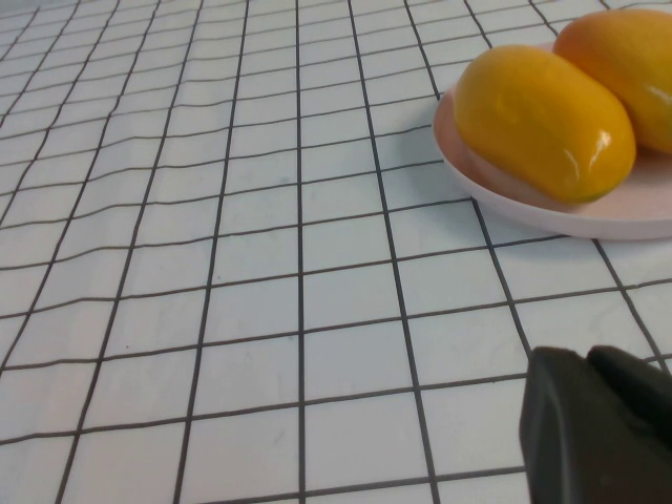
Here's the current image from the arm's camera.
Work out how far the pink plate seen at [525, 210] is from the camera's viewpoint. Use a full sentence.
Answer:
In camera coordinates, the pink plate seen at [525, 210] has a depth of 30.0 cm.
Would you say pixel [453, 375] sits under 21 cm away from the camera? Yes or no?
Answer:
no
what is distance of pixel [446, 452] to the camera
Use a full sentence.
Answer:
From the viewpoint of this photo, pixel [446, 452] is 23.6 cm away.
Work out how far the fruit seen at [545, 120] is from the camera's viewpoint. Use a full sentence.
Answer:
Along the camera's viewing axis, the fruit seen at [545, 120] is 29.7 cm out.
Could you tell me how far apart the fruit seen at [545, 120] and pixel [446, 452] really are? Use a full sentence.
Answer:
The distance from the fruit seen at [545, 120] to pixel [446, 452] is 16.0 cm.
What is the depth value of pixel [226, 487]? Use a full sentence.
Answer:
The camera is separated from pixel [226, 487] by 23.9 cm.
